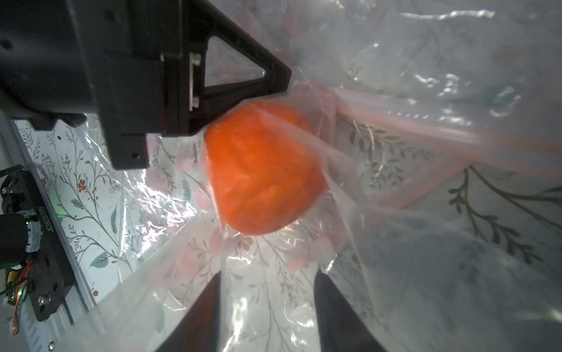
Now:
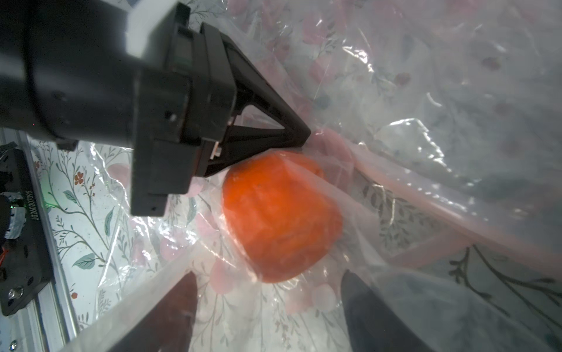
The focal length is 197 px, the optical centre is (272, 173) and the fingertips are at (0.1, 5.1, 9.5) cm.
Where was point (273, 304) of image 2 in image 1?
[276, 266]
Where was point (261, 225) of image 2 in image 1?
[237, 174]
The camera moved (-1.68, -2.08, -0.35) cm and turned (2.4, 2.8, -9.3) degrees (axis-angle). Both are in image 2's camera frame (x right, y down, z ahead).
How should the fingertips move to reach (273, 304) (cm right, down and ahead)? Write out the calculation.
Match in image 1: (276, 266)
Lens distortion: small, but non-square pixels can throw off triangulation
Depth by eye ≈ 14.8 cm
Right of the camera ≈ 0.1 cm
Down from the camera ≈ 9.2 cm
Offset = (right, down, depth) − fingertips = (0.1, 9.2, 14.8) − (0.1, 5.1, 9.5) = (0.0, 4.1, 5.3) cm
Between the fingers? no
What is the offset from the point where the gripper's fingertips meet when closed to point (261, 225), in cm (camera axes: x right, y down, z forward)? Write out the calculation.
Match in image 1: (237, 174)
Lens distortion: small, but non-square pixels can throw off triangulation
Depth by eye ≈ 10.7 cm
Right of the camera ≈ -0.6 cm
Down from the camera ≈ 2.6 cm
Offset = (right, down, depth) − fingertips = (-0.6, 2.6, 10.7) − (0.1, 5.1, 9.5) = (-0.7, -2.5, 1.2) cm
Between the fingers? no
